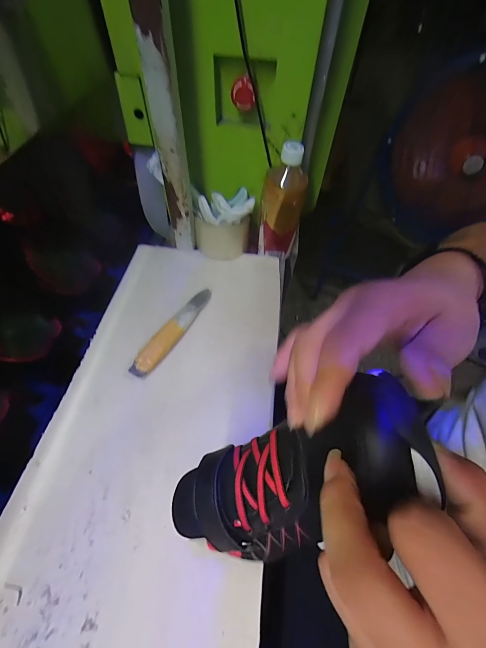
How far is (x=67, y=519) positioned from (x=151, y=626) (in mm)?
126

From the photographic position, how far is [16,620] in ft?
0.84

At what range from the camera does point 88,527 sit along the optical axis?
296mm

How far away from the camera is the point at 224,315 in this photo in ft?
1.48

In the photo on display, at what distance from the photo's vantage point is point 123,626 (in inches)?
10.21

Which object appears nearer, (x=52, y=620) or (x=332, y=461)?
(x=332, y=461)

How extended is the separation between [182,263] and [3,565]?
1.374ft

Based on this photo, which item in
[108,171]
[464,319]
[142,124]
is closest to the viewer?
[464,319]

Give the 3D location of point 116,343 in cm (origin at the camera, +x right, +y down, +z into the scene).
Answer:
(-17.5, 2.8, 41.0)

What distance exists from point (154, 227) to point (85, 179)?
0.641 feet

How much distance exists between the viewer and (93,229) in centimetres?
52.9

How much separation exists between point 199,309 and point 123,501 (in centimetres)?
25.1

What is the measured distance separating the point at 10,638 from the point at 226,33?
0.64 metres

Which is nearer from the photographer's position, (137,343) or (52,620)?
(52,620)

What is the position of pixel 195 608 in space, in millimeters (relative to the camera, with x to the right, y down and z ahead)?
(-43, 260, 270)

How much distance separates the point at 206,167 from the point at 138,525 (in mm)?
524

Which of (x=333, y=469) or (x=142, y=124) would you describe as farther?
(x=142, y=124)

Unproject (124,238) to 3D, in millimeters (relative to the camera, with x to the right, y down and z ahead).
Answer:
(-235, -170, 587)

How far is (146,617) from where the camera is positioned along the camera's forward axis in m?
0.26

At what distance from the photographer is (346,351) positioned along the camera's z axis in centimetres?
15.1

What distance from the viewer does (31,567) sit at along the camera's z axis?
0.906ft

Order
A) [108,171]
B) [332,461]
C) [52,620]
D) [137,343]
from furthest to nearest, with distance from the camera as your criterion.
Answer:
[108,171]
[137,343]
[52,620]
[332,461]

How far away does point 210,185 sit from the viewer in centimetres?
54.3
